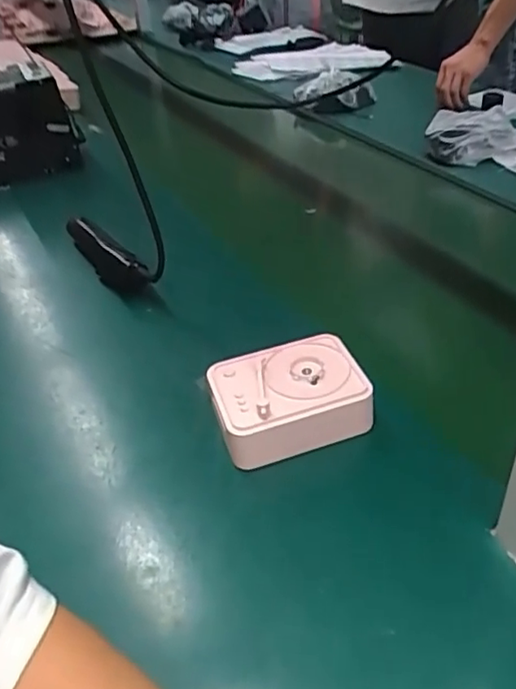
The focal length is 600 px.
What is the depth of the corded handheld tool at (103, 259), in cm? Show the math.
Edges: (67, 222), (142, 290)
Real size parallel to the image plane ~ 12.5 cm
Apparent size = sqrt((142 - 67)**2 + (290 - 222)**2) = 101 px
Distance from the camera = focal length * real size / apparent size = 600 * 12.5 / 101 = 74.3 cm
